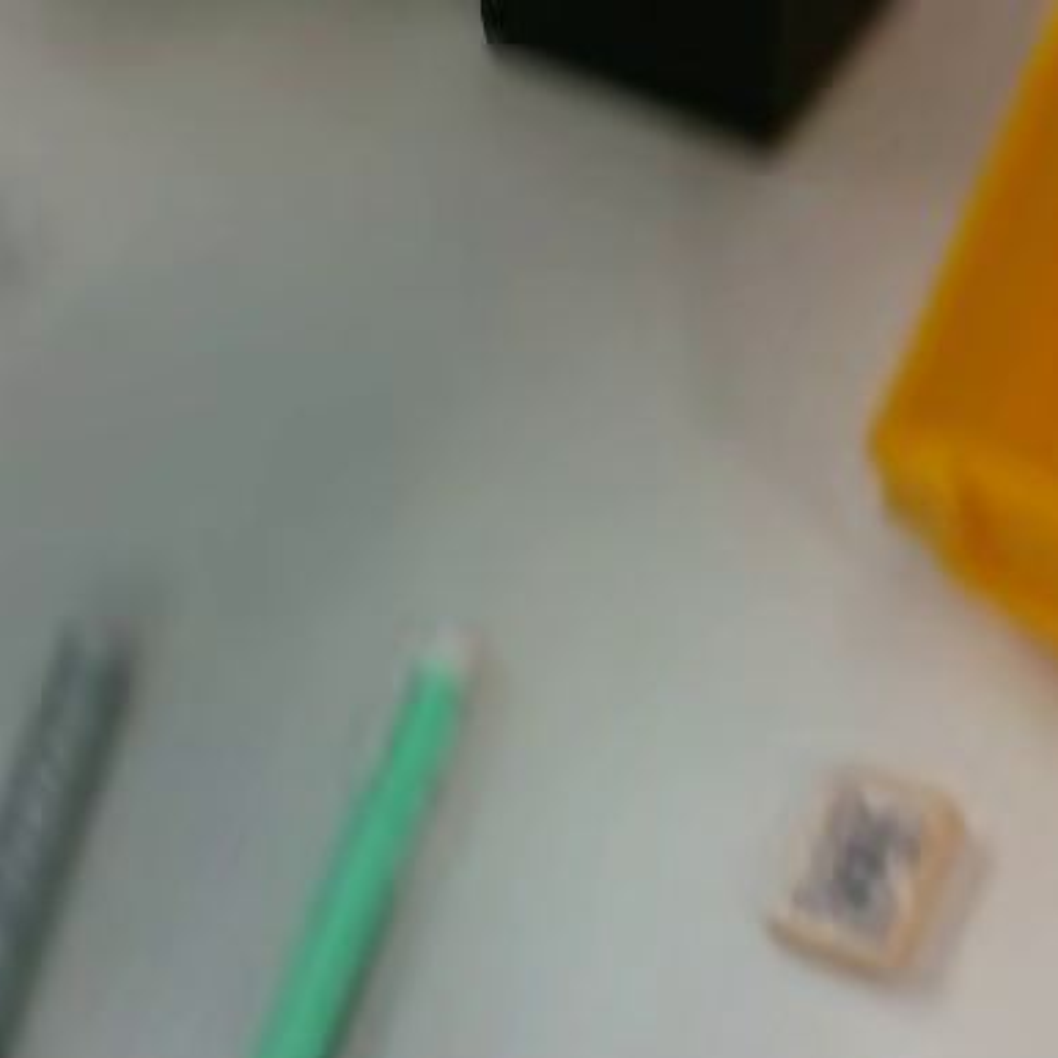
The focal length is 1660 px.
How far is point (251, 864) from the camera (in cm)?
31.1
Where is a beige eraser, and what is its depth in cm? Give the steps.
Location: (867, 891)
Opposite edges: (832, 961), (913, 783)
Apparent size = √((913 − 832)² + (961 − 783)²) = 196 px
Physical size ≈ 3.5 cm
Distance from the camera = focal length × physical size / apparent size = 1660 × 3.5 / 196 = 29.6 cm
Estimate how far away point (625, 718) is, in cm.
30.7
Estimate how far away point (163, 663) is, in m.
0.330
